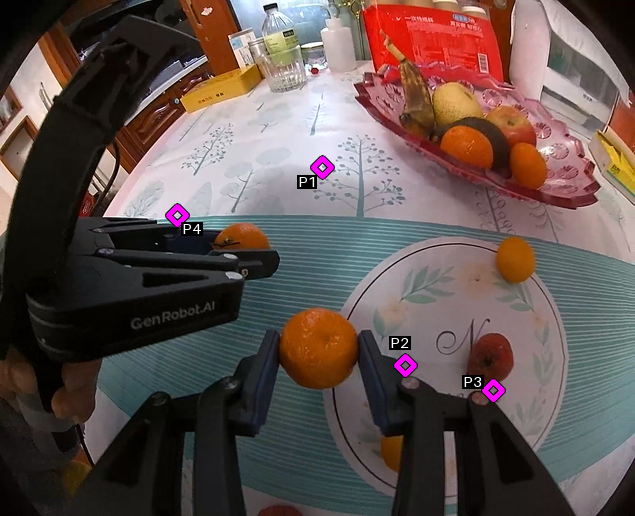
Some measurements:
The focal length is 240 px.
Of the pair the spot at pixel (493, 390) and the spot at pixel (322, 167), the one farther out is the spot at pixel (322, 167).
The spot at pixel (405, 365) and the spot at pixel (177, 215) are 28.7 cm apart.
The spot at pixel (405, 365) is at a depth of 14.5 cm.
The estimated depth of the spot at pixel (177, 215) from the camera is 25.5 cm.
